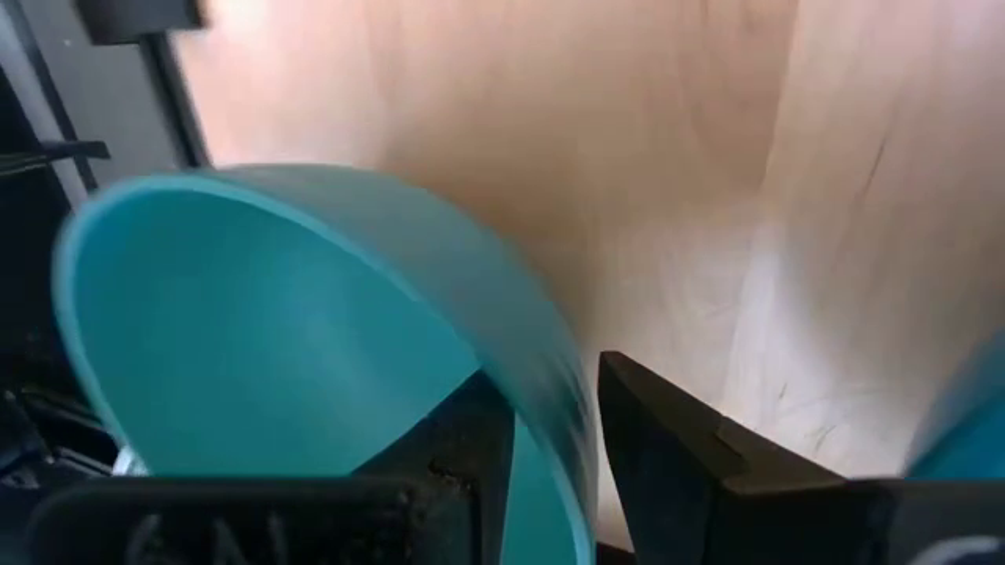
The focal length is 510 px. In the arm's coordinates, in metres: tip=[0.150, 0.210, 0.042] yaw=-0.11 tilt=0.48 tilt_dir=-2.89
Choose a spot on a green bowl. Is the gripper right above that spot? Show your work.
Green bowl: pixel (283, 328)
Where the gripper would land: (610, 277)
Offset right in the picture ≈ -0.104 m
Offset up in the picture ≈ -0.030 m
Picture right, in the arm's axes = (cos(yaw), sin(yaw)) = (cos(-0.11), sin(-0.11)) = (0.994, -0.110)
Picture up, in the arm's axes = (-sin(yaw), cos(yaw)) = (0.110, 0.994)
Move = offset right × picture right + offset up × picture up = -0.104 × (0.994, -0.110) + (-0.030) × (0.110, 0.994) = (-0.107, -0.018) m
Goal = tip + move = (0.150, 0.210) + (-0.107, -0.018) = (0.043, 0.192) m
Distance to move = √((-0.107)² + (-0.018)²) = 0.109 m
Lined up (within 0.02 m)? 0.109 ≥ 0.02, so no
